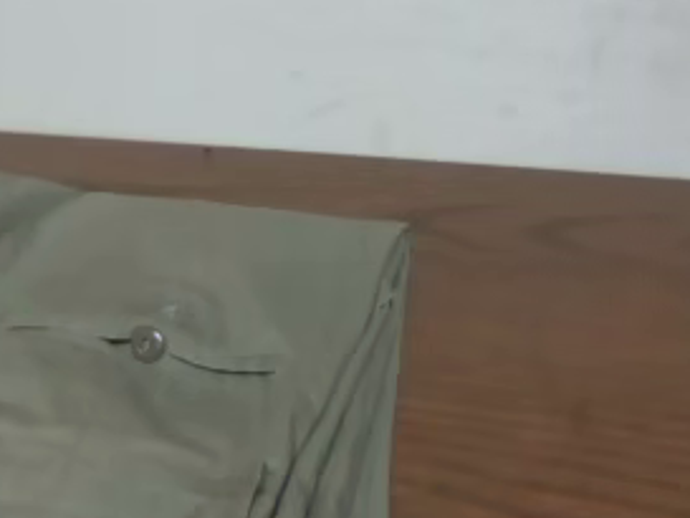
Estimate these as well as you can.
What distance separates point (375, 304) from the camera in centimeters? No need to be exact. Number only.
41
From where the camera sits, does point (410, 309) lie nearer than point (261, 185)?
Yes
How far back from the lens is point (36, 264) in centimeters? No need to be exact. Number only.
42
